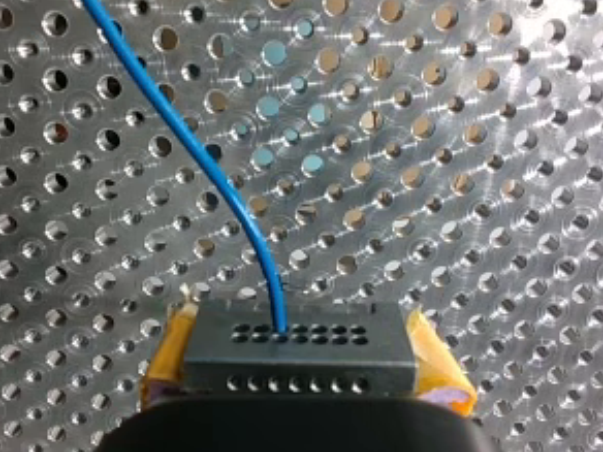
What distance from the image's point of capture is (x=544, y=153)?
24.7 centimetres

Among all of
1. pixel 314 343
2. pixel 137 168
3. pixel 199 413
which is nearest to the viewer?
pixel 199 413

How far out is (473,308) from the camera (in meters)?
0.268

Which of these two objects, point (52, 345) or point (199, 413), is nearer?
point (199, 413)

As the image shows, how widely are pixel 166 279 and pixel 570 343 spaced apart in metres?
0.178

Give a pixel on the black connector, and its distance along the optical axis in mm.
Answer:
(300, 341), 118 mm

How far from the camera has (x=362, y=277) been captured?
262 mm

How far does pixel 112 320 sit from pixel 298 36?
0.144 metres

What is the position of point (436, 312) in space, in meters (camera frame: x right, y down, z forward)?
(0.058, 0.038, 0.269)

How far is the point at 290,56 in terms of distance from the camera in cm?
23.4

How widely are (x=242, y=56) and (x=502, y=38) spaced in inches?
3.80

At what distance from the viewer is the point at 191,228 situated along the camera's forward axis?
254mm

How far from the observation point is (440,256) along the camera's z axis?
260 millimetres

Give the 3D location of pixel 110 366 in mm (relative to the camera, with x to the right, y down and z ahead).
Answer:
(-85, 63, 275)

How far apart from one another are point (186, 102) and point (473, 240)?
0.128 metres

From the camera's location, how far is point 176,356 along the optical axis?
0.387 feet

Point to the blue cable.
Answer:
(191, 149)

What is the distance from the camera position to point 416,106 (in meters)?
0.241

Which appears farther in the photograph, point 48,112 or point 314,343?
point 48,112
